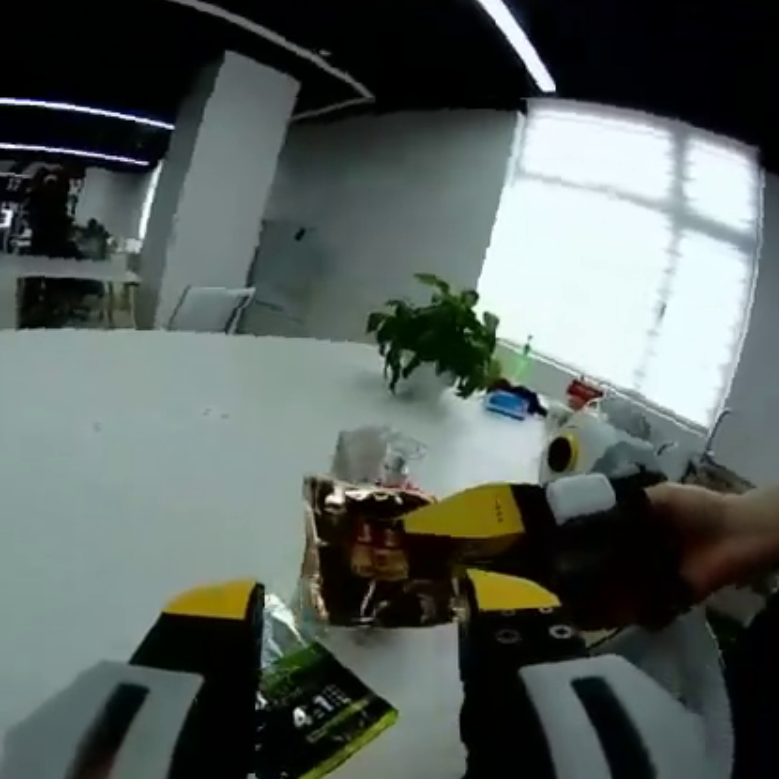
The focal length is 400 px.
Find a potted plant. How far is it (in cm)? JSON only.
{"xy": [434, 346], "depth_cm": 98.9}
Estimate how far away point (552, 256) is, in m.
2.179
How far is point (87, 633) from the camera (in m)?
0.213
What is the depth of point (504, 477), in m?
0.751
